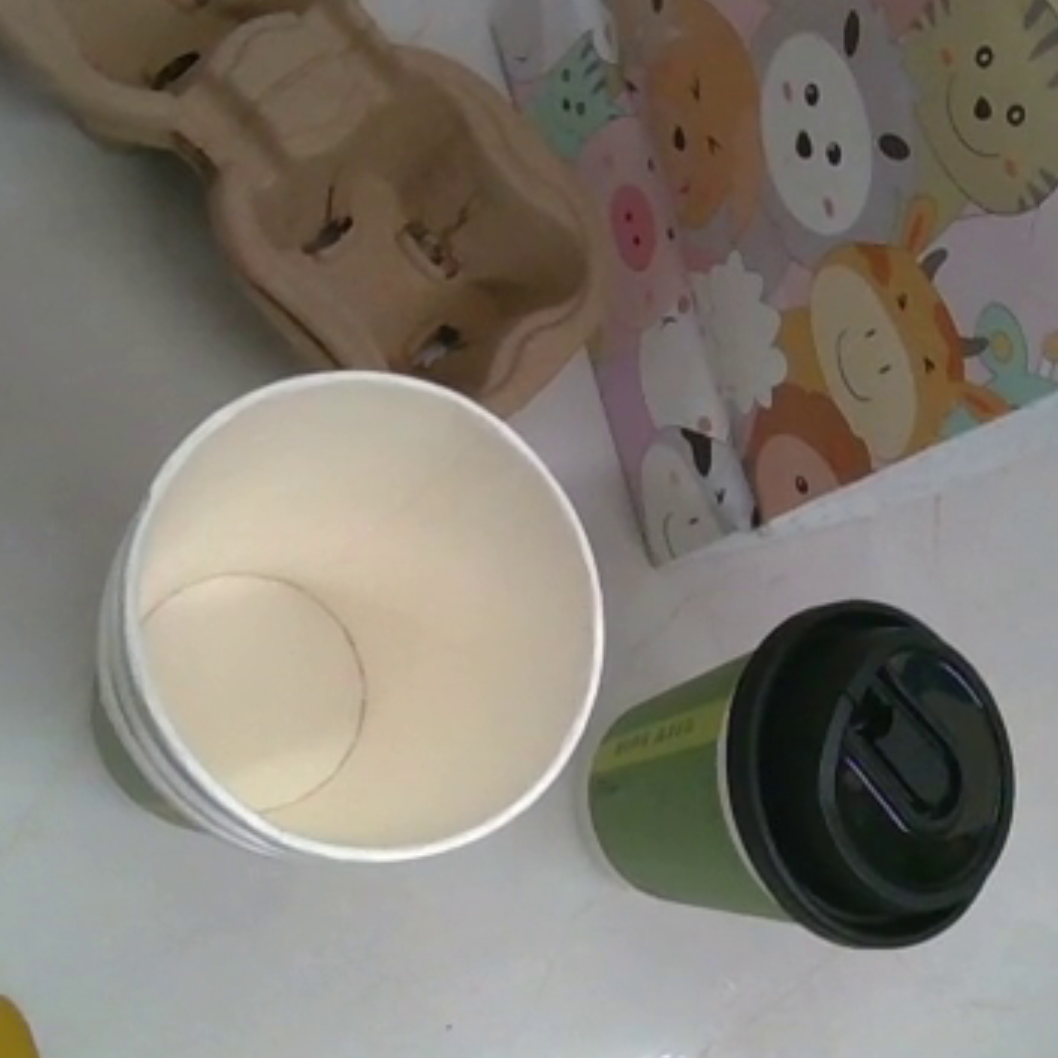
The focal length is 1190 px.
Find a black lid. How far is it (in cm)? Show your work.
Position in the image: (866, 727)
Opposite edges: (869, 604), (869, 944)
Span in the image = 944 - 604 = 340 px
Actual span ≈ 8.6 cm
Distance from the camera = focal length × actual span / span in the image = 1190 × 8.6 / 340 = 30.1 cm
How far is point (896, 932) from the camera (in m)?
0.295
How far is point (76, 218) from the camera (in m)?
0.338
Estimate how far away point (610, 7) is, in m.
0.368
